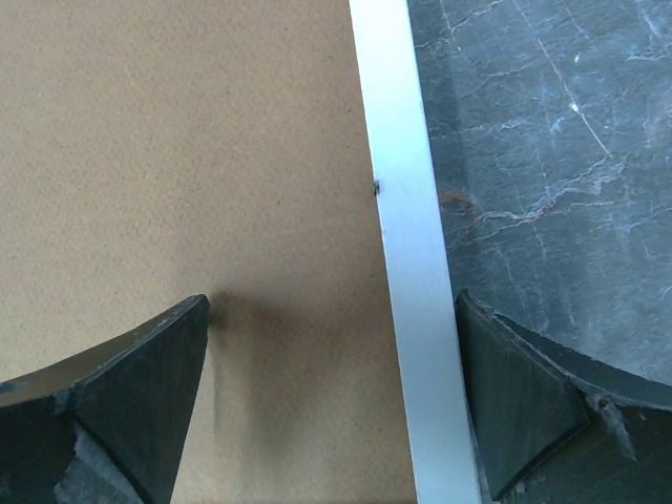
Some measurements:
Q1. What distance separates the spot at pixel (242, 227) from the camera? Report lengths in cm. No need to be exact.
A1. That's 16 cm.

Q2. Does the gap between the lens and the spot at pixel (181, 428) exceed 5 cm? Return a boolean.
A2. true

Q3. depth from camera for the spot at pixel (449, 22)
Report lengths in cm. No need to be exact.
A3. Around 16 cm.

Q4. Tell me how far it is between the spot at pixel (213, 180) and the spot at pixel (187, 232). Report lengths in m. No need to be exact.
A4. ~0.02 m

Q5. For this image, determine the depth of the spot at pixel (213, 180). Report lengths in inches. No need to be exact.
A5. Its depth is about 6 in.

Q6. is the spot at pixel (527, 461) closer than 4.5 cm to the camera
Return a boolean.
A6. false

